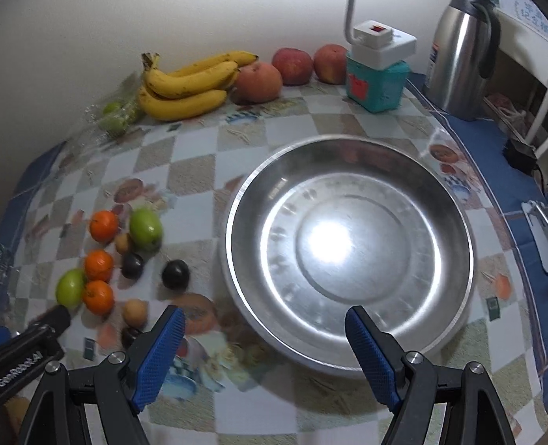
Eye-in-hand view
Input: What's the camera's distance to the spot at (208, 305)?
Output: 7.7 inches
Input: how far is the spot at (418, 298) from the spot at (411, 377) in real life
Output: 5.7 inches
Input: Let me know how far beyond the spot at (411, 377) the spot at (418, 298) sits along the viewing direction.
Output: 4.7 inches
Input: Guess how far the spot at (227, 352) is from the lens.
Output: 6.8 inches
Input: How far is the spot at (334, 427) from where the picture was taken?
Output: 5.2 inches
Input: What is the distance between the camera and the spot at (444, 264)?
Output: 7.3 inches
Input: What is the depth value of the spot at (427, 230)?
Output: 8.3 inches
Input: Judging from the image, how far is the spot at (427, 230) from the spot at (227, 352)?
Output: 8.7 inches
